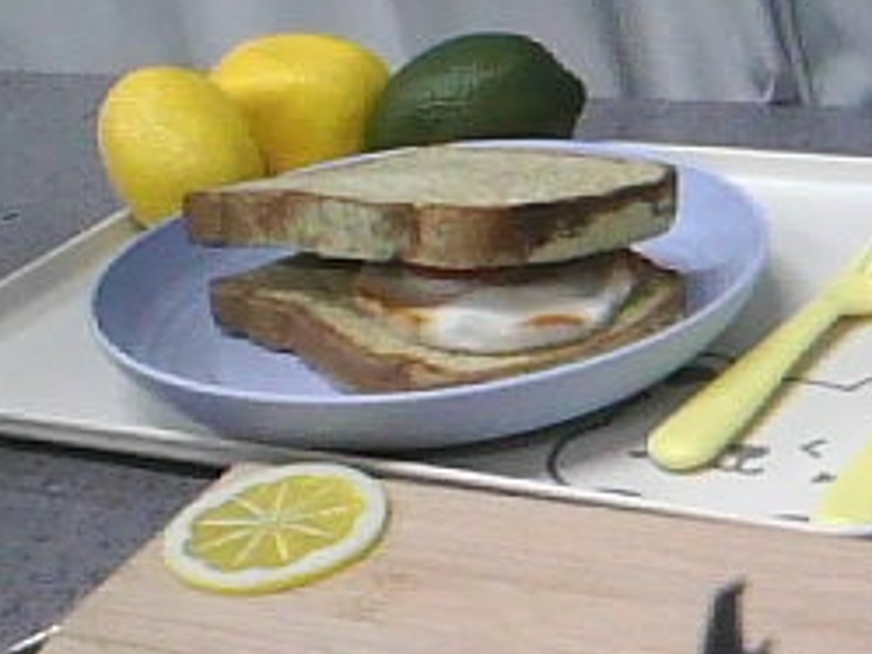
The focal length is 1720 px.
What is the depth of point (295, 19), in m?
0.88
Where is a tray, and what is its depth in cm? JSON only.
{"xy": [12, 361], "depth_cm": 59.9}
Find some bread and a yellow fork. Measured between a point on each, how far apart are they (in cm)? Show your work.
Bread: pixel (446, 204), depth ≈ 50.4 cm
Yellow fork: pixel (712, 421), depth ≈ 50.7 cm
Difference in the image plane ≈ 10.1 cm
Depth difference = 50.7 − 50.4 = 0.3 cm
Straight-line distance = √(difference in the image plane² + depth difference²) = √(10.1² + 0.3²) = 10.1 cm
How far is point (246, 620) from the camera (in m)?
0.42
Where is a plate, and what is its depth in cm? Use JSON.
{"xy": [383, 421], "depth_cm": 48.4}
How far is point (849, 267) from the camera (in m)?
0.60
